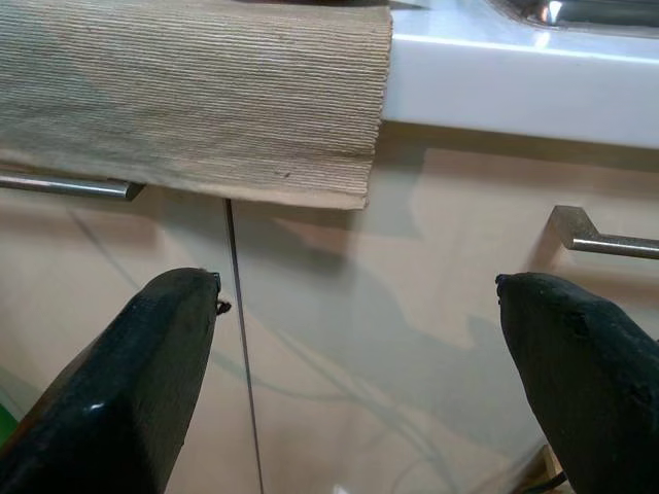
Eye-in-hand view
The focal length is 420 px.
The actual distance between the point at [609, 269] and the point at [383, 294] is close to 13 centimeters.
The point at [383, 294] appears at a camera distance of 28 centimeters.
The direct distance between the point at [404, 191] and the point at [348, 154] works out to 5 centimeters.
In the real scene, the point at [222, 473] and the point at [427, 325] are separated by 41 centimeters, point to point.
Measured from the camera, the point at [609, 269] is 24 centimeters away.
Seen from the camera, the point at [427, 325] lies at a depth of 30 centimeters.
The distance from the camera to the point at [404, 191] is 23 centimeters.
